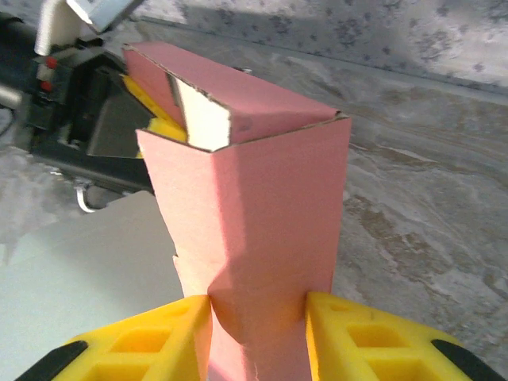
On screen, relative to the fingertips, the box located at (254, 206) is higher.
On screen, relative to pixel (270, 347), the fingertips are higher.
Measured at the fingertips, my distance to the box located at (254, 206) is 42 mm.
